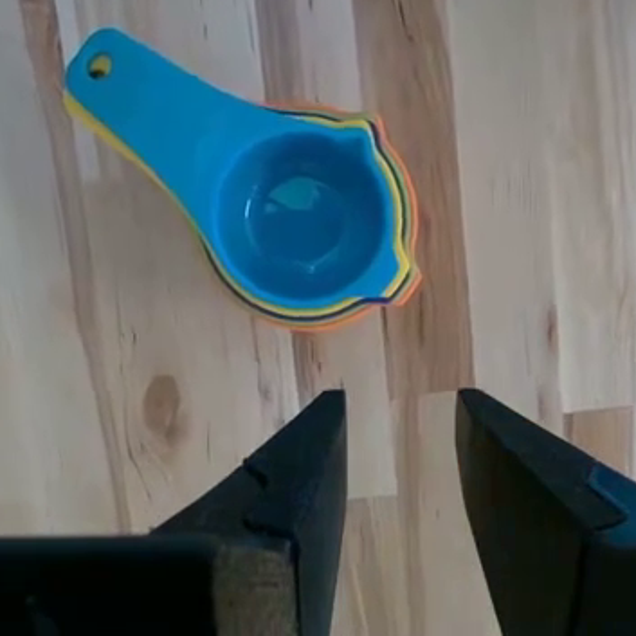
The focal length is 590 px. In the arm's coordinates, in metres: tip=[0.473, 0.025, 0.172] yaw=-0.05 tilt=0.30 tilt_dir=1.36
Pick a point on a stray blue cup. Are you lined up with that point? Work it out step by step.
Stray blue cup: at (283, 179)
Spot straight below the gripper: (358, 329)
Offset right in the picture ≈ -0.032 m
Offset up in the picture ≈ 0.063 m
Picture right, in the arm's axes = (cos(yaw), sin(yaw)) = (cos(-0.05), sin(-0.05)) = (0.999, -0.050)
Picture up, in the arm's axes = (-sin(yaw), cos(yaw)) = (0.050, 0.999)
Move = offset right × picture right + offset up × picture up = -0.032 × (0.999, -0.050) + 0.063 × (0.050, 0.999) = (-0.029, 0.065) m
Goal = tip + move = (0.473, 0.025) + (-0.029, 0.065) = (0.444, 0.090) m
Length of the move = √((-0.029)² + 0.065²) = 0.071 m
Lined up (within 0.02 m)? 0.071 ≥ 0.02, so no
